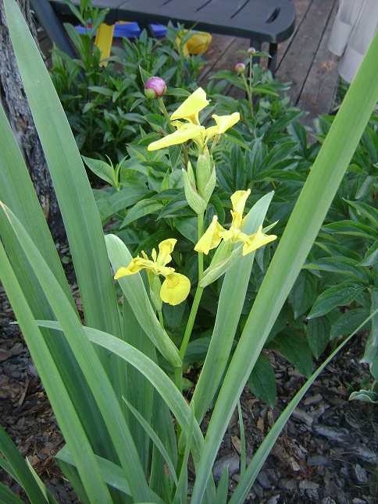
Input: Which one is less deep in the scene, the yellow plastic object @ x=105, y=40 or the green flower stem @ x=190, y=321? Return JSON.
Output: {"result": "green flower stem"}
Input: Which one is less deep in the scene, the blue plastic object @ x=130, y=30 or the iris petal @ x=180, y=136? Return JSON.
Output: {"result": "iris petal"}
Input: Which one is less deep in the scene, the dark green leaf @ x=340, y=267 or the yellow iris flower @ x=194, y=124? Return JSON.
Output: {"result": "yellow iris flower"}
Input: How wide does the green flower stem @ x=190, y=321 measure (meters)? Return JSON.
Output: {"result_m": 0.007}
